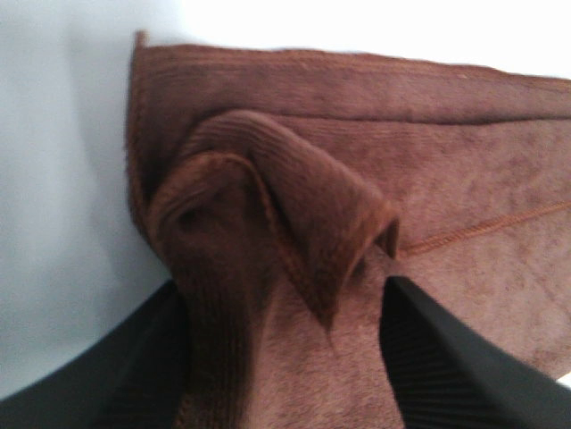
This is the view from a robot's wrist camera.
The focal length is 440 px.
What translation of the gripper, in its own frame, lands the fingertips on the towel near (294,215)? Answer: right by 0.1 in, up by 1.0 in, forward by 0.2 in
